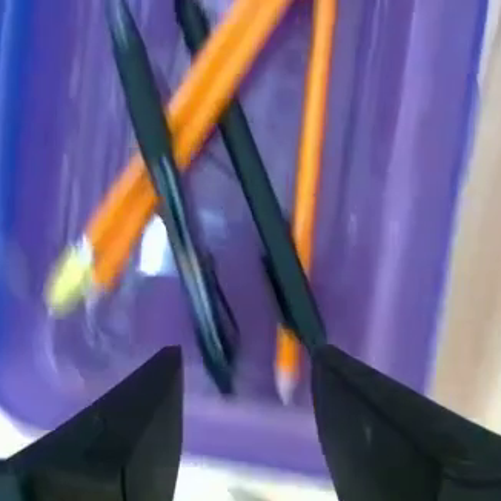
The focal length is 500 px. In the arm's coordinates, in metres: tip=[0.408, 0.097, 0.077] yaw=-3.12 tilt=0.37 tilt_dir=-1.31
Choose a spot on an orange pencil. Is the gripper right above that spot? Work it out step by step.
Orange pencil: at (289, 338)
Where the gripper would land: (253, 333)
Error right in the image ≈ 0.014 m
Error up in the image ≈ -0.001 m
Image right, in the arm's axes = (cos(yaw), sin(yaw)) = (cos(-3.12), sin(-3.12)) = (-1.000, -0.022)
Image up, in the arm's axes = (-sin(yaw), cos(yaw)) = (0.022, -1.000)
Move = error right * image right + error up * image up = 0.014 * (-1.000, -0.022) + (-0.001) * (0.022, -1.000) = (-0.014, 0.001) m
Target = tip + move = (0.408, 0.097) + (-0.014, 0.001) = (0.394, 0.098) m
Length of the move = sqrt((-0.014)^2 + 0.001^2) = 0.014 m
Lined up (within 0.02 m)? 0.014 < 0.02, so yes
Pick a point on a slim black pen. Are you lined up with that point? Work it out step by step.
Slim black pen: at (214, 321)
Where the gripper would land: (253, 333)
Error right in the image ≈ -0.014 m
Error up in the image ≈ 0.004 m
Image right, in the arm's axes = (cos(yaw), sin(yaw)) = (cos(-3.12), sin(-3.12)) = (-1.000, -0.022)
Image up, in the arm's axes = (-sin(yaw), cos(yaw)) = (0.022, -1.000)
Move = error right * image right + error up * image up = -0.014 * (-1.000, -0.022) + 0.004 * (0.022, -1.000) = (0.014, -0.004) m
Target = tip + move = (0.408, 0.097) + (0.014, -0.004) = (0.422, 0.093) m
Length of the move = sqrt(0.014^2 + (-0.004)^2) = 0.015 m
Lined up (within 0.02 m)? 0.015 < 0.02, so yes
